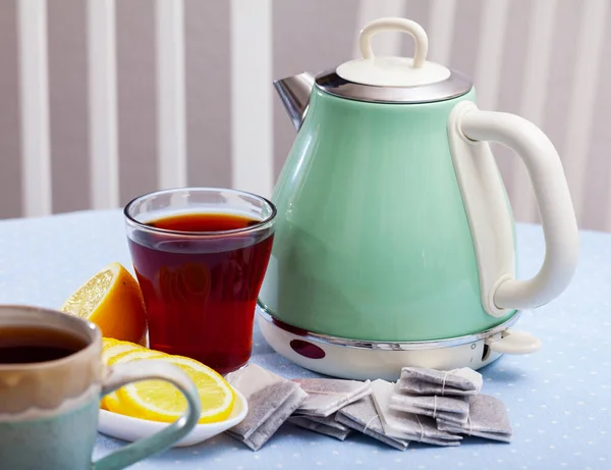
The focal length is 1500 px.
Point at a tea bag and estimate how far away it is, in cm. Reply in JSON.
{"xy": [407, 420], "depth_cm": 85.8}
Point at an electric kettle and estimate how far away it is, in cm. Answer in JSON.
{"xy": [403, 220], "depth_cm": 90.1}
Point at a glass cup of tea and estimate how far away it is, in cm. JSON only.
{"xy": [202, 269], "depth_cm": 89.2}
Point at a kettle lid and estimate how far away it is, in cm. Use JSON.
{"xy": [393, 70], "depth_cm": 92.5}
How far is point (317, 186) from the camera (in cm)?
92.2
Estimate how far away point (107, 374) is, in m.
0.74
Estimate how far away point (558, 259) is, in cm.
88.4
